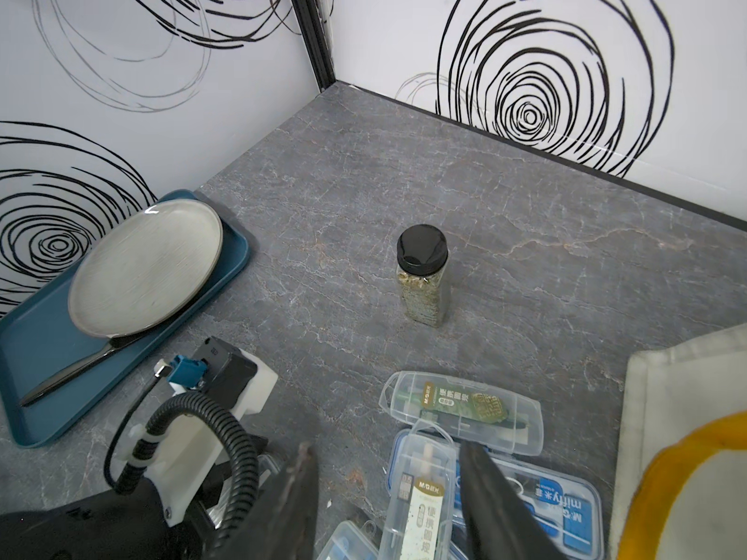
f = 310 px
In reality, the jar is 4.3 centimeters wide.
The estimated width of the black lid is 4.1 centimeters.
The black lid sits 25.9 centimeters from the camera.
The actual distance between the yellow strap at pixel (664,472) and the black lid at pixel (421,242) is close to 20.3 centimeters.
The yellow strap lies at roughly 18.0 centimeters from the camera.
